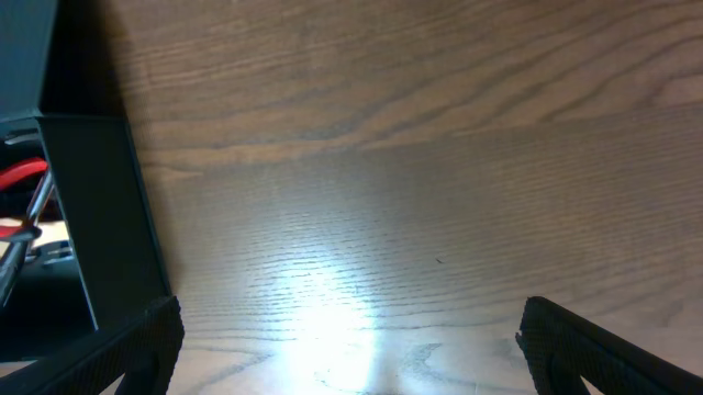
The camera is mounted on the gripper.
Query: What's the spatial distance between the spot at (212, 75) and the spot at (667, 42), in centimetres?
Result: 34.3 cm.
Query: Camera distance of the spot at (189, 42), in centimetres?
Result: 29.5 cm.
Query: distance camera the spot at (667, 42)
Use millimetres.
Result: 251 mm.
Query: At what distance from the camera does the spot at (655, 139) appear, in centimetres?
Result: 26.3 cm.
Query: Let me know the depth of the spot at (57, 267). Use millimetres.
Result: 348 mm.
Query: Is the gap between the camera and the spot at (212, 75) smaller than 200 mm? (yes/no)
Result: No.
